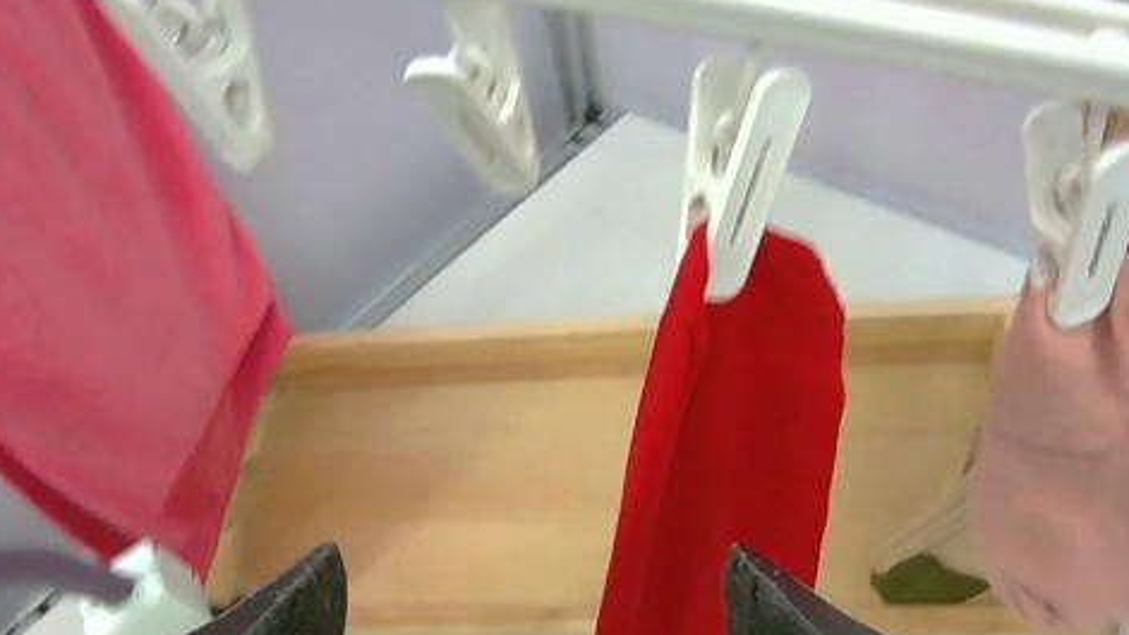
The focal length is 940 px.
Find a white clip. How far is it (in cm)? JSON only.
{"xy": [473, 89], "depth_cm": 20.7}
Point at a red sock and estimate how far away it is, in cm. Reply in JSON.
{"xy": [732, 449], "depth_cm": 23.7}
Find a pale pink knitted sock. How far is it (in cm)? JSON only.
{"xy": [1101, 502], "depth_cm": 29.6}
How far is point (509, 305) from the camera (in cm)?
74.5
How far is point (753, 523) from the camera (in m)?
0.245
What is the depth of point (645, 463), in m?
0.219
